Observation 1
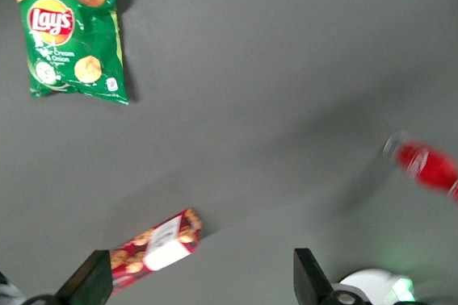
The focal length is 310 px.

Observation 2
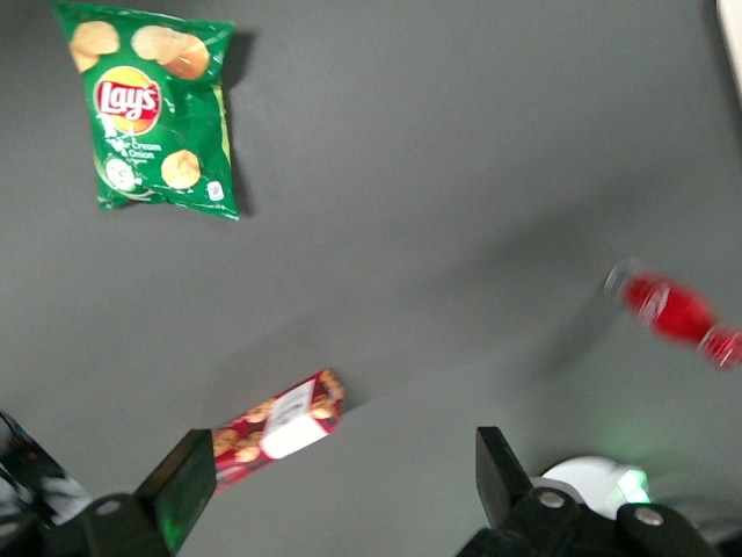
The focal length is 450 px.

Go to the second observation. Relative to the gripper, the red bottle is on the right.
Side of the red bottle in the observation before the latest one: right.
